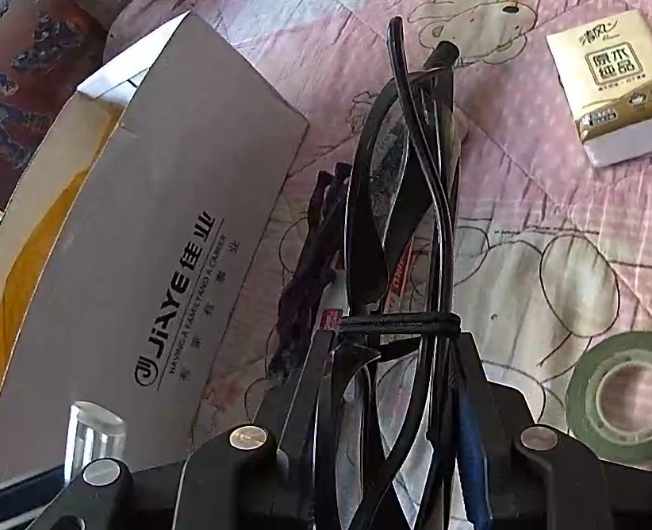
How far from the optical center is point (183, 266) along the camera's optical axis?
0.271 m

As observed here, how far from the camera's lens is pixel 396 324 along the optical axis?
0.109 m

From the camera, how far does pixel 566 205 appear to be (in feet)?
0.626

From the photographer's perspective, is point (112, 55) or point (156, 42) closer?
point (156, 42)

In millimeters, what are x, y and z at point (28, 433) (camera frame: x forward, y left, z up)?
(206, 154, -88)

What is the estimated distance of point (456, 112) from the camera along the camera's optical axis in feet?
0.823

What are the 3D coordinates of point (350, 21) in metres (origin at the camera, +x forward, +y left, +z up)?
(0.374, -0.017, 0.203)

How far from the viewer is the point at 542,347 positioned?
172 mm

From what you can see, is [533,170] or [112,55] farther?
[112,55]

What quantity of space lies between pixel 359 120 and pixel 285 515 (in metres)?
0.273

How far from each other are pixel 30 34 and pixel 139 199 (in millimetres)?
845

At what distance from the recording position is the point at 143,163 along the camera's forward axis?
0.813 ft

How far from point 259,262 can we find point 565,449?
250mm

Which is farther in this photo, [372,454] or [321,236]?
[321,236]

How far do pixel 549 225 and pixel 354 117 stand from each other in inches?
6.45

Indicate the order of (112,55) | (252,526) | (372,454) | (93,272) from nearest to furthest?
(252,526), (372,454), (93,272), (112,55)

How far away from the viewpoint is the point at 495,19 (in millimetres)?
266

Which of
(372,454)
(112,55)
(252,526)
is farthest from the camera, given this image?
(112,55)

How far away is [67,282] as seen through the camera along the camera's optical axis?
220 mm

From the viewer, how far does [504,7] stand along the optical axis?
268 millimetres

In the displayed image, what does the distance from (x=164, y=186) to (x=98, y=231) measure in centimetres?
4.7

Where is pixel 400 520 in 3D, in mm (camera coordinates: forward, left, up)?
(99, -15, -58)

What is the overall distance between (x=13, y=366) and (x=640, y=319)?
27.4 centimetres
